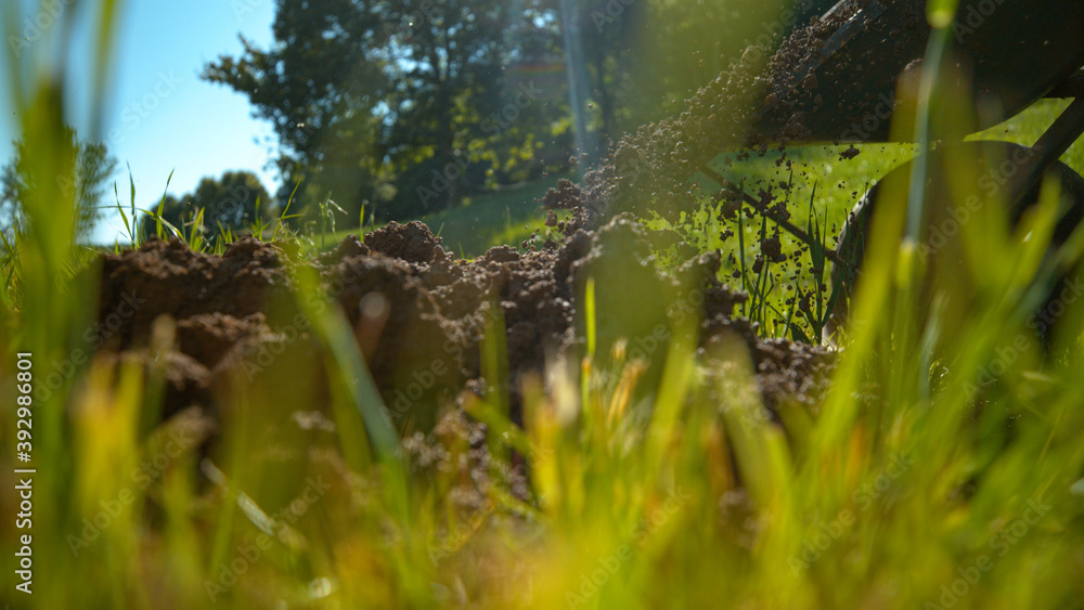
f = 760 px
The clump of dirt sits 95.8 cm from the camera.
